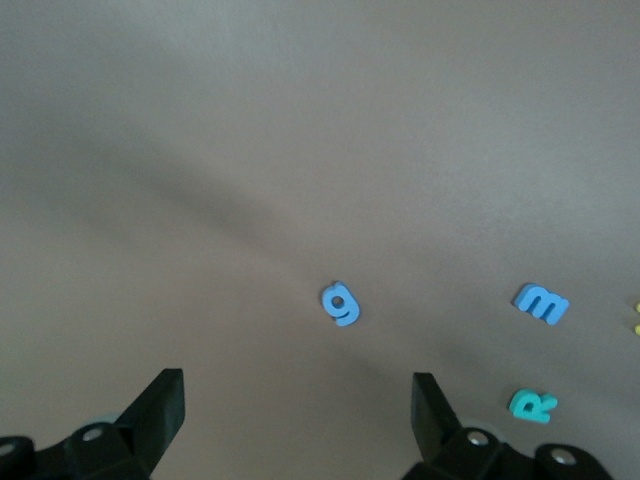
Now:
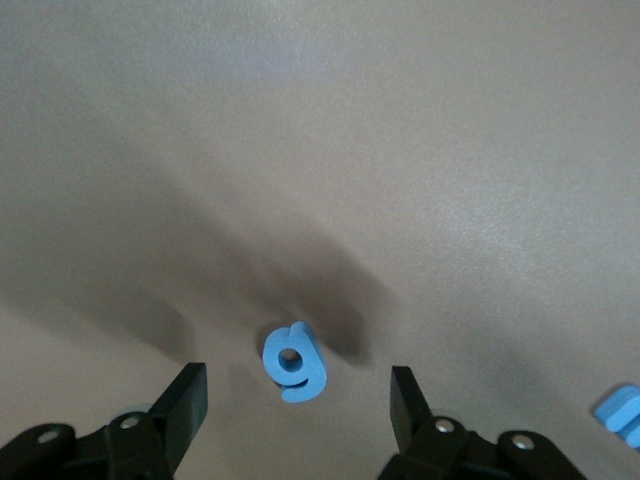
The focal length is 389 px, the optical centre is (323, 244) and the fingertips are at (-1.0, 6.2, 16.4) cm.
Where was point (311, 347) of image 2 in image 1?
[349, 295]
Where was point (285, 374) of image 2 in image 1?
[335, 310]
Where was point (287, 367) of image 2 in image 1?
[336, 307]
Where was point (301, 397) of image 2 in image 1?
[346, 322]
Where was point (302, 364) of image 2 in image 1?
[345, 305]
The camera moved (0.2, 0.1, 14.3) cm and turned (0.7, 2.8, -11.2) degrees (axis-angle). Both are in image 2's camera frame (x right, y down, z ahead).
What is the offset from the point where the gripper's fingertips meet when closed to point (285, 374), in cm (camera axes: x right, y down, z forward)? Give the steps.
Same point in image 1: (335, 310)
Lens distortion: small
Corrected for the turn = (335, 310) rotated by (-0.7, -2.8, 11.2) degrees = (303, 314)
Disparity in y = 314 - 374 = -60 px
Pixels from centre = 314 - 244 = 70 px
Depth = (focal length * move down - pixels from centre * move ahead) / disparity = (389 * 0.1 - 70 * 14.3) / (-60) = (38.9 - 1001) / (-60) = -962.1 / (-60) = 16.0 cm
Right of the camera = (x - centre x) * depth / focal length = (285 - 323) * 16.0 / 389 = -1.6 cm
Down from the camera = (y - centre y) * depth / focal length = (374 - 244) * 16.0 / 389 = 5.3 cm
Offset = (right, down, depth) - fingertips = (-1.6, 5.3, 16.0) - (-1.0, 6.2, 16.4) = (-0.6, -0.9, -0.4) cm
Between the fingers? yes
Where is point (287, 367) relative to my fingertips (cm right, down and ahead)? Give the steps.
Same point in image 1: (336, 307)
Lens distortion: small
Corrected for the turn = (336, 307) rotated by (-0.7, -2.8, 11.2) degrees = (304, 311)
Disparity in y = 311 - 367 = -56 px
Pixels from centre = 311 - 244 = 67 px
Depth = (focal length * move down - pixels from centre * move ahead) / disparity = (389 * 0.1 - 67 * 14.3) / (-56) = (38.9 - 958.1) / (-56) = -919.2 / (-56) = 16.4 cm
Right of the camera = (x - centre x) * depth / focal length = (287 - 323) * 16.4 / 389 = -1.5 cm
Down from the camera = (y - centre y) * depth / focal length = (367 - 244) * 16.4 / 389 = 5.2 cm
Offset = (right, down, depth) - fingertips = (-1.5, 5.2, 16.4) - (-1.0, 6.2, 16.4) = (-0.5, -1.0, 0.0) cm
Between the fingers? maybe
